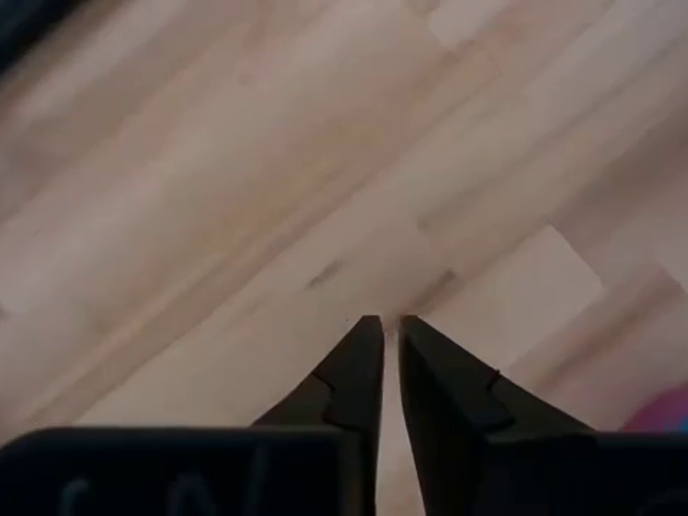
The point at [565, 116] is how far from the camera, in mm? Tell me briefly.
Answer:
From the viewpoint of this photo, the point at [565, 116] is 226 mm away.
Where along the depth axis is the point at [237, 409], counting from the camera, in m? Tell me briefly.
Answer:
Seen from the camera, the point at [237, 409] lies at a depth of 0.237 m.
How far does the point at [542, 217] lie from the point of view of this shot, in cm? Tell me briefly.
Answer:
The estimated depth of the point at [542, 217] from the camera is 22.5 cm.
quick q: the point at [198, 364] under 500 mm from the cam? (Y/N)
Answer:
Y.
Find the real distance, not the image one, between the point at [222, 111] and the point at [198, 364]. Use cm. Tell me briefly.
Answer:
Between the point at [222, 111] and the point at [198, 364], the distance is 13.4 cm.
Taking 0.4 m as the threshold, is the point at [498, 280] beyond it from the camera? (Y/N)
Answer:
N.
